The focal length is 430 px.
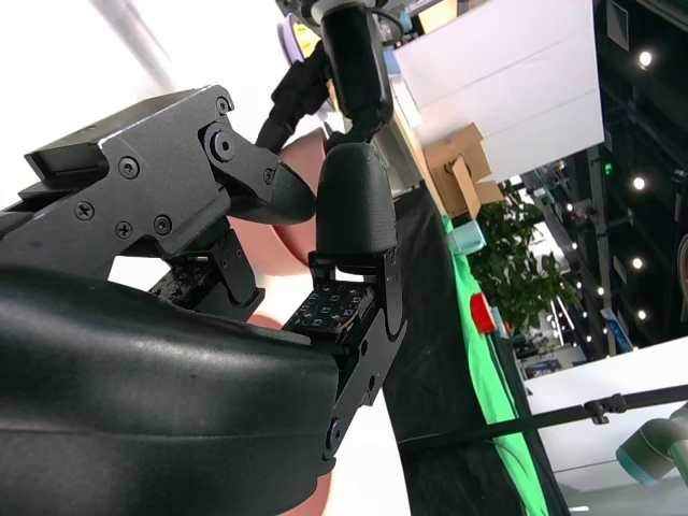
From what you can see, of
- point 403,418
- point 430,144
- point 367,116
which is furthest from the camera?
point 430,144

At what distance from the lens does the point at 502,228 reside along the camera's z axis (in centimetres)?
379.1

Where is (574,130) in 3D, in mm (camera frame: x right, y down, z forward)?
(1265, -724, 2336)

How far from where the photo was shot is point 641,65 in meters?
3.621

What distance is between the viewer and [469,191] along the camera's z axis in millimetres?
2219

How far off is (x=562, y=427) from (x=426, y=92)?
1647 millimetres

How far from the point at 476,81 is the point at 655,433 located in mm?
1703

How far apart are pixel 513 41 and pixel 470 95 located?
0.302 metres

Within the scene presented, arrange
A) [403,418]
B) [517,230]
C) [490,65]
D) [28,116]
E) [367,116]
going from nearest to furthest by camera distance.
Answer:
[28,116], [367,116], [403,418], [490,65], [517,230]

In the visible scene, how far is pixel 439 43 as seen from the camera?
1.996m

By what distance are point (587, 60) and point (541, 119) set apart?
1.103 feet

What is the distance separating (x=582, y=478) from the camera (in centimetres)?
156.1

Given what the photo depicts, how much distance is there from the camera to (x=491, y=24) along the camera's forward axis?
6.400 feet

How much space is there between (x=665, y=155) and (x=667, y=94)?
0.583 metres

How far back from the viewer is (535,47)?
6.650 ft

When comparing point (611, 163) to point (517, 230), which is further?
point (611, 163)

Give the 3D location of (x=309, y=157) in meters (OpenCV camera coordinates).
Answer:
(-0.030, -0.082, 0.336)

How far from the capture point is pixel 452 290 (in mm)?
1004

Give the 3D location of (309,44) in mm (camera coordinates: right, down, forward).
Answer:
(-65, -369, 719)

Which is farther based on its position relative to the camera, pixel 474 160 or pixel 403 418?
pixel 474 160

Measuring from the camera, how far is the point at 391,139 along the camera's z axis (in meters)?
2.013

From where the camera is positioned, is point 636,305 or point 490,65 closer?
point 490,65

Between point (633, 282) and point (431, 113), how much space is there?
3915 millimetres
